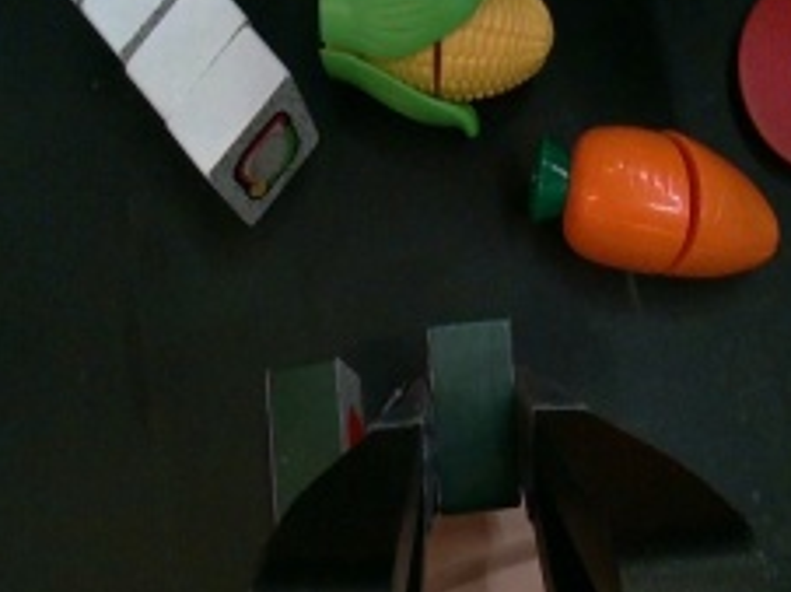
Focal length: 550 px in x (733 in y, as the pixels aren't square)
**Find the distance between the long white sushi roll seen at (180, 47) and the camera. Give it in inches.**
About 6.7 inches.

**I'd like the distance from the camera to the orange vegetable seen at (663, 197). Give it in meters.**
0.171 meters, roughly.

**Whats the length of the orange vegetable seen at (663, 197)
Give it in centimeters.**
It comes to about 6.7 centimeters.

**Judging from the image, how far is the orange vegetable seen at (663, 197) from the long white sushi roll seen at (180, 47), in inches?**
The distance is about 6.1 inches.

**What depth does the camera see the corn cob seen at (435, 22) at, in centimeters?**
About 17.3 centimeters.

